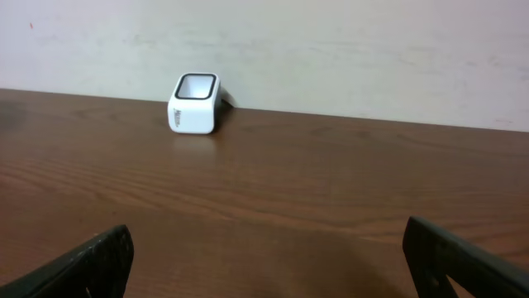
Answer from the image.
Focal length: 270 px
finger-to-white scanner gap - 41.4 cm.
